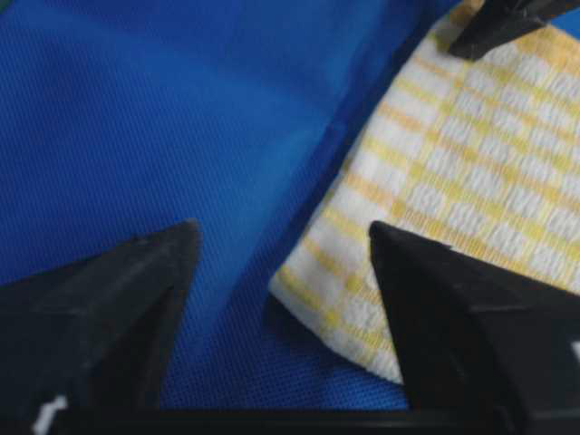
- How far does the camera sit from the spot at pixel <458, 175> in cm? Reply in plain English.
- The spot at pixel <458, 175> sits about 19.2 centimeters away.
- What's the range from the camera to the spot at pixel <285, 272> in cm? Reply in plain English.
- 18.0 centimeters or so.
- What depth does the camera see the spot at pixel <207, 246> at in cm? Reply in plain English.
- The spot at pixel <207, 246> sits about 18.4 centimeters away.
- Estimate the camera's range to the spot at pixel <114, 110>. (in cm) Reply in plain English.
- I'd say 20.3 centimeters.
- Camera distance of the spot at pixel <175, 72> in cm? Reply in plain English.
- 20.8 centimeters or so.
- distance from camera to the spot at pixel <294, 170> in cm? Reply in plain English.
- 19.5 centimeters from the camera.
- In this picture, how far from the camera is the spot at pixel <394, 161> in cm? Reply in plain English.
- About 19.4 centimeters.
